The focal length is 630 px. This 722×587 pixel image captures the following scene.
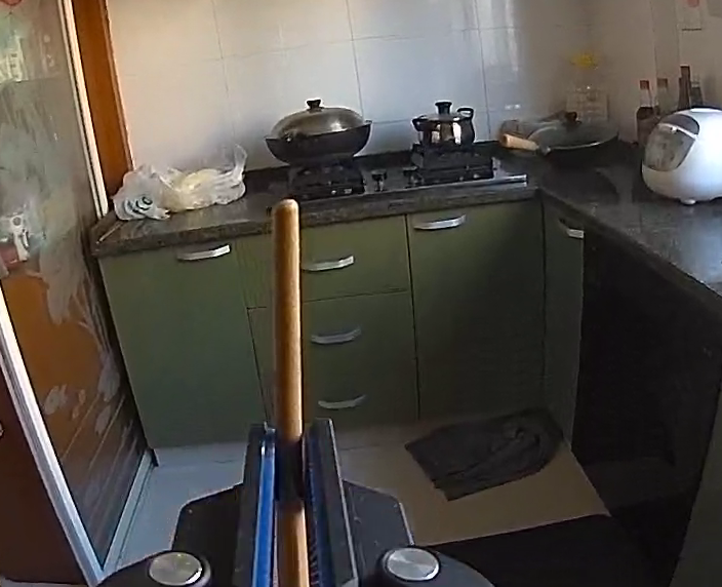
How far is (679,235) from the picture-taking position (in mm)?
1197

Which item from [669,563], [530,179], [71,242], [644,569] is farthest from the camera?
[530,179]

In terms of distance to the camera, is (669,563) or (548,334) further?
(548,334)

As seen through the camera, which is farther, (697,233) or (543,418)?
(543,418)

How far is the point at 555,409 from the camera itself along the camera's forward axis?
1.870 metres

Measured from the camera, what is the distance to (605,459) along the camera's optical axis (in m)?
1.495

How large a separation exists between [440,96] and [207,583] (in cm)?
220.9

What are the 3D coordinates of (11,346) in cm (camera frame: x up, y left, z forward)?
(-10.9, 70.7, 114.5)

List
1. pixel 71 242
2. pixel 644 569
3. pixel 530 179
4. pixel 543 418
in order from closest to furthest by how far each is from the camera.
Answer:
1. pixel 644 569
2. pixel 71 242
3. pixel 530 179
4. pixel 543 418

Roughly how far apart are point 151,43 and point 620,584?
2155mm

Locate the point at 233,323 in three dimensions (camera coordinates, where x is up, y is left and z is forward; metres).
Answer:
(-0.087, 0.365, 1.788)

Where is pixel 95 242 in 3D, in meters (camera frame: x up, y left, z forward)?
(0.145, 0.742, 1.665)

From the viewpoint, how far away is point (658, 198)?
1.447 metres

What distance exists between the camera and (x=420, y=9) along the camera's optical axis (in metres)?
2.040

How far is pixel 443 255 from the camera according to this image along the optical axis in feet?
5.793

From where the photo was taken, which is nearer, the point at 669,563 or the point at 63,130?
the point at 669,563

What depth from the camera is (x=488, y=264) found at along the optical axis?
1787 millimetres

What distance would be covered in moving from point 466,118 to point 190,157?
3.122 ft

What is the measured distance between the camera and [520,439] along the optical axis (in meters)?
1.907

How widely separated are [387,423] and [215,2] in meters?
1.512

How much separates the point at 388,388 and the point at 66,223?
1.057m

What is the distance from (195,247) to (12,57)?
0.716m

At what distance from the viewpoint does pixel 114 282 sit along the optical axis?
170.4cm
